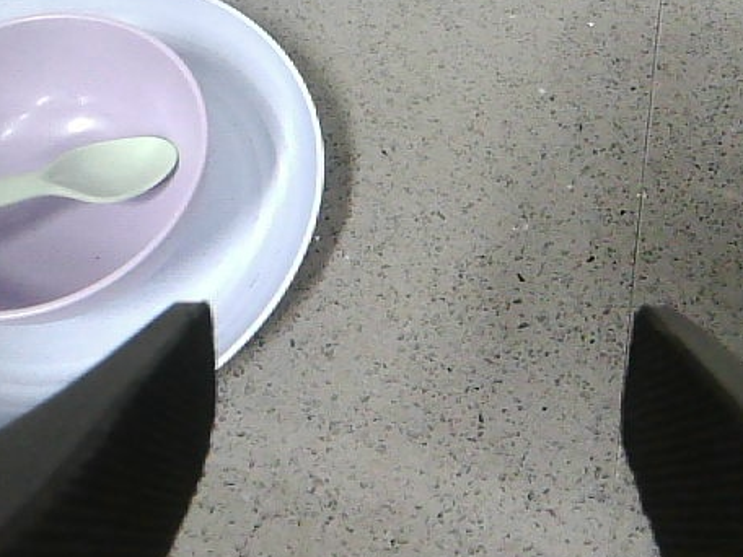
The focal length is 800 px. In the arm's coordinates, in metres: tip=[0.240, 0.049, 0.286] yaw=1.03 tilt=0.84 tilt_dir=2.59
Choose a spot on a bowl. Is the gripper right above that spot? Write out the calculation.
Bowl: at (33, 88)
Where the gripper would land: (410, 489)
Error right in the picture ~ -0.171 m
Error up in the picture ~ 0.164 m
Picture right, in the arm's axes = (cos(yaw), sin(yaw)) = (cos(1.03), sin(1.03)) = (0.515, 0.857)
Picture up, in the arm's axes = (-sin(yaw), cos(yaw)) = (-0.857, 0.515)
Move = error right * picture right + error up * picture up = -0.171 * (0.515, 0.857) + 0.164 * (-0.857, 0.515) = (-0.229, -0.062) m
New position = tip + move = (0.240, 0.049) + (-0.229, -0.062) = (0.011, -0.013) m
Length of the move = sqrt((-0.229)**2 + (-0.062)**2) = 0.237 m
Lined up (within 0.02 m)? 0.237 >= 0.02, so no
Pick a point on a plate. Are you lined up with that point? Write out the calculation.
Plate: at (233, 253)
Where the gripper would land: (410, 489)
Error right in the picture ~ -0.076 m
Error up in the picture ~ 0.092 m
Picture right, in the arm's axes = (cos(yaw), sin(yaw)) = (cos(1.03), sin(1.03)) = (0.515, 0.857)
Picture up, in the arm's axes = (-sin(yaw), cos(yaw)) = (-0.857, 0.515)
Move = error right * picture right + error up * picture up = -0.076 * (0.515, 0.857) + 0.092 * (-0.857, 0.515) = (-0.118, -0.018) m
New position = tip + move = (0.240, 0.049) + (-0.118, -0.018) = (0.122, 0.031) m
Length of the move = sqrt((-0.118)**2 + (-0.018)**2) = 0.119 m
Lined up (within 0.02 m)? 0.119 >= 0.02, so no
